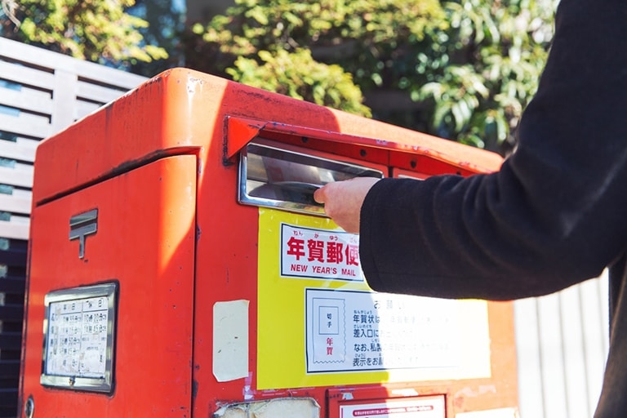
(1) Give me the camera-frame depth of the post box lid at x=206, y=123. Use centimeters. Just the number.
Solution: 149.5
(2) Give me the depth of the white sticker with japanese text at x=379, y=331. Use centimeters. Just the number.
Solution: 163.3
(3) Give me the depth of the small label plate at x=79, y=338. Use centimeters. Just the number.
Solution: 159.1
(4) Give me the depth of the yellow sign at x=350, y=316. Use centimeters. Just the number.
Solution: 159.6
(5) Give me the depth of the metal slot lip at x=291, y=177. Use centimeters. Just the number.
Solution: 156.9
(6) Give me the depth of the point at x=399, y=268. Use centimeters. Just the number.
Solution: 121.6
